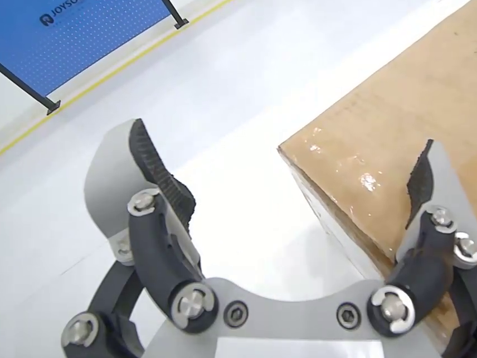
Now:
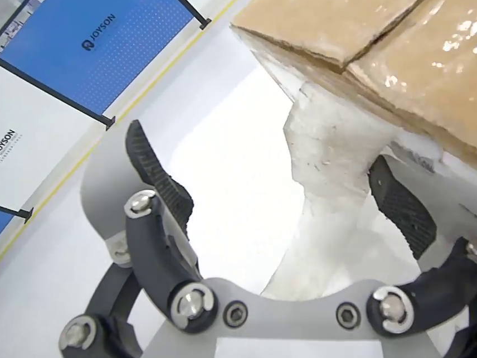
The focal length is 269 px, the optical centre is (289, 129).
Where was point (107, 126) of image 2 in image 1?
[49, 110]
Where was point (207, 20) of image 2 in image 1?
[184, 21]
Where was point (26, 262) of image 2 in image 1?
out of view
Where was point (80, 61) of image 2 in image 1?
[34, 35]
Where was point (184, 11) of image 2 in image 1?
[161, 6]
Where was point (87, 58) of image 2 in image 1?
[42, 34]
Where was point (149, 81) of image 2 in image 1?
[107, 70]
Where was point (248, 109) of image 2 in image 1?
[215, 124]
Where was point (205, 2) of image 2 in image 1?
[185, 3]
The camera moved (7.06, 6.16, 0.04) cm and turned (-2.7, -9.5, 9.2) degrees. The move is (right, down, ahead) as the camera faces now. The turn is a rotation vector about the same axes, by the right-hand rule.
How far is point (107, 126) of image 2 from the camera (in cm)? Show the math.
In image 1: (49, 110)
Lens distortion: too large to triangulate
Depth by eye ~ 270.5 cm
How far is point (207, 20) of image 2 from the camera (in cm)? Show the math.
In image 1: (184, 21)
Lens distortion: small
Corrected for the turn = (184, 21) rotated by (2.7, 9.5, -9.2) degrees = (215, 27)
Shift in x = 215 - 207 = 8 px, too small to triangulate
Depth by eye ~ 262.8 cm
